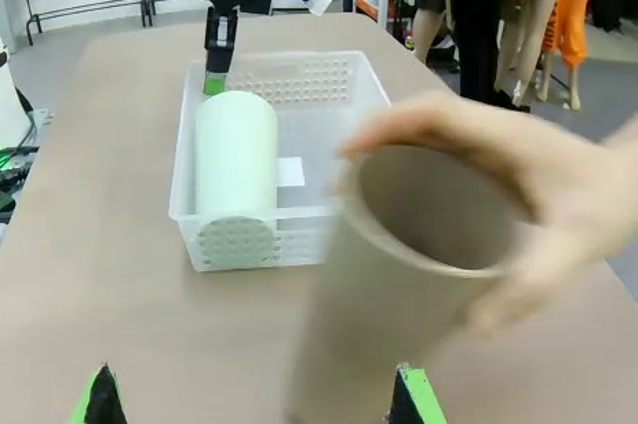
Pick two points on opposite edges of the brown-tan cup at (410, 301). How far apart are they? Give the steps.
True span ≈ 6.5 cm
Edges: (319, 275), (461, 317)
Apparent span = sqrt((461 - 319)^2 + (317 - 275)^2) = 148 px
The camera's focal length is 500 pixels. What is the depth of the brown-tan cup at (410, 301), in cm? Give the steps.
Depth = focal length * true span / apparent span = 500 * 6.5 / 148 = 22.0 cm
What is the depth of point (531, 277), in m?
0.177
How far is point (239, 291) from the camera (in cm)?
41.2
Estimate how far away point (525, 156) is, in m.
0.189
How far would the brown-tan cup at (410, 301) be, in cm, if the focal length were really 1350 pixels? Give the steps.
Depth = focal length * true span / apparent span = 1350 * 6.5 / 148 = 59.3 cm
